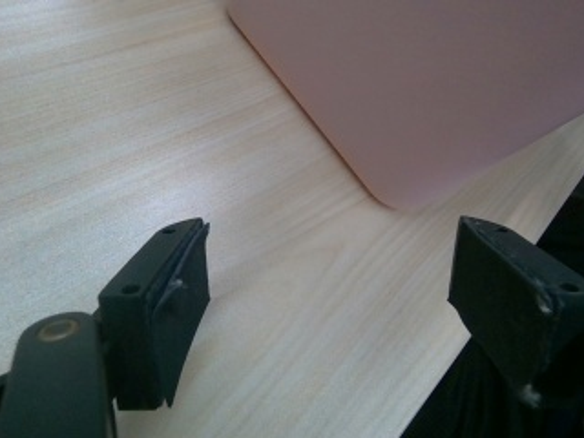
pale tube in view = false
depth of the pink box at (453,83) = 14.1 cm
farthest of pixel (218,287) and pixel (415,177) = pixel (415,177)
